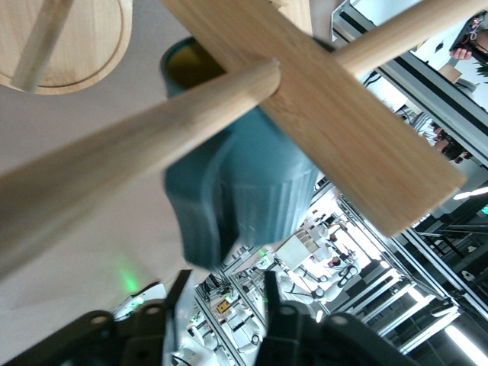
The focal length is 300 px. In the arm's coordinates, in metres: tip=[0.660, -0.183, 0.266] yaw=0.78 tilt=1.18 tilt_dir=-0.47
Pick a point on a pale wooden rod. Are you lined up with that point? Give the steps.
Pale wooden rod: at (51, 18)
Where the gripper would land if lowered straight down: (36, 31)
Offset right in the picture ≈ 0.011 m
Offset up in the picture ≈ 0.083 m
Picture right, in the arm's axes = (cos(yaw), sin(yaw)) = (cos(0.78), sin(0.78)) = (0.711, 0.703)
Picture up, in the arm's axes = (-sin(yaw), cos(yaw)) = (-0.703, 0.711)
Move = offset right × picture right + offset up × picture up = 0.011 × (0.711, 0.703) + 0.083 × (-0.703, 0.711) = (-0.051, 0.067) m
Goal = tip + move = (0.660, -0.183) + (-0.051, 0.067) = (0.609, -0.116) m
Distance to move = √((-0.051)² + 0.067²) = 0.084 m
Lined up (within 0.02 m)? 0.084 ≥ 0.02, so no
